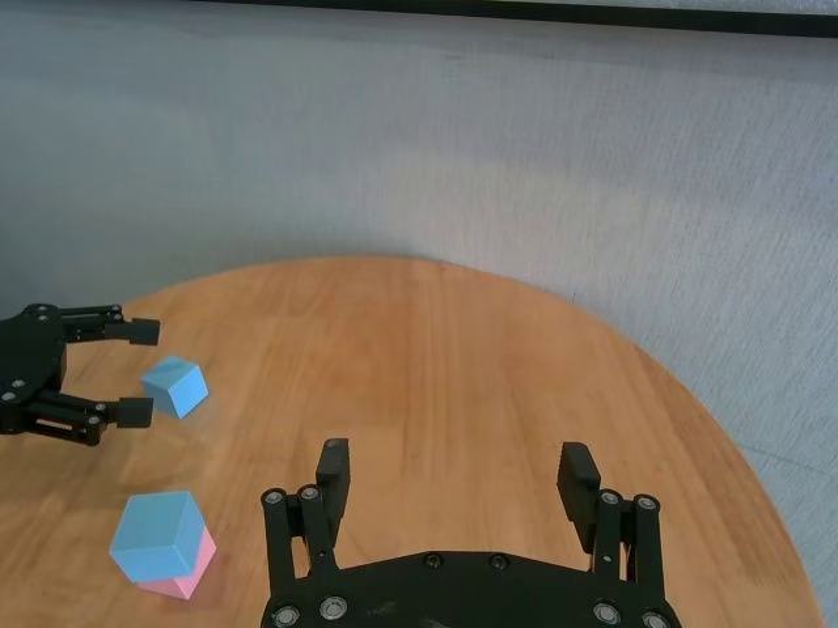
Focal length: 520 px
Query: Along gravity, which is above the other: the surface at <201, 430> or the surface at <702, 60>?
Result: It's the surface at <702, 60>.
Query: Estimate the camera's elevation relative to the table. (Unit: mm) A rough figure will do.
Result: The camera is at 284 mm.
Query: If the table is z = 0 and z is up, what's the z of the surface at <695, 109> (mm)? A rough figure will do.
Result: It's 182 mm up.
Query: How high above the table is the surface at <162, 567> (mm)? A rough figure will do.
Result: Its height is 43 mm.
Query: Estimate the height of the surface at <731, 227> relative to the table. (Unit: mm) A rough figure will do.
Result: It's 99 mm up.
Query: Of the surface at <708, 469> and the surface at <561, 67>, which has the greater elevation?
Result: It's the surface at <561, 67>.
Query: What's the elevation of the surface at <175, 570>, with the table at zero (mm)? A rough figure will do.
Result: It's 39 mm up.
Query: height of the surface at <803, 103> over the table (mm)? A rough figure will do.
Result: It's 193 mm up.
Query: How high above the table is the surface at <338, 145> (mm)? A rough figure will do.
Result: It's 106 mm up.
